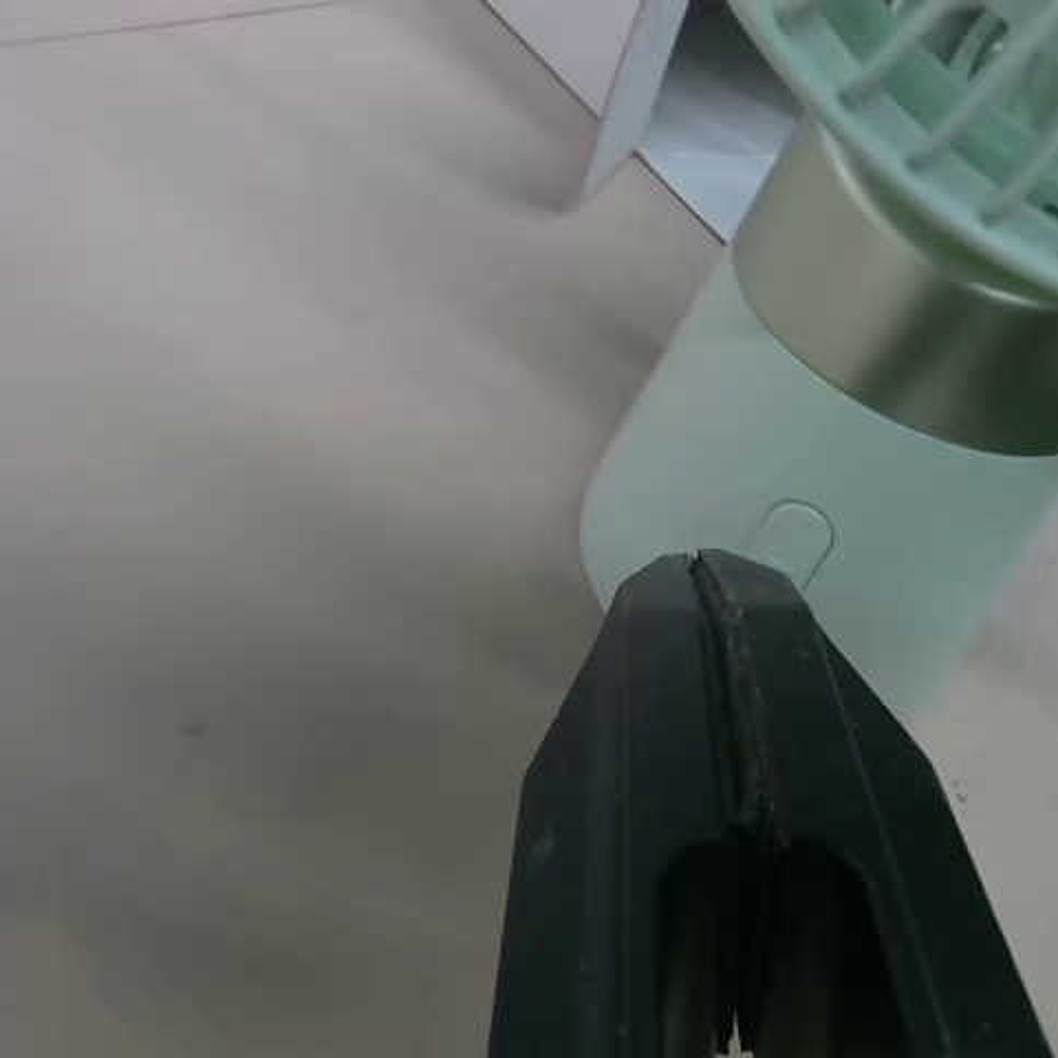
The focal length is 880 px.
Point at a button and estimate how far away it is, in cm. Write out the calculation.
Position in the image: (794, 536)
Endpoints: (763, 522), (823, 560)
Apparent size = √((823 − 763)² + (560 − 522)²) = 71 px
Actual size ≈ 1.1 cm
Distance = focal length × actual size ÷ apparent size = 880 × 1.1 ÷ 71 = 13.6 cm
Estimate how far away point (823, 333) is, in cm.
12.4
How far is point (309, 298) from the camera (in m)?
0.188
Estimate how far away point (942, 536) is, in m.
0.132
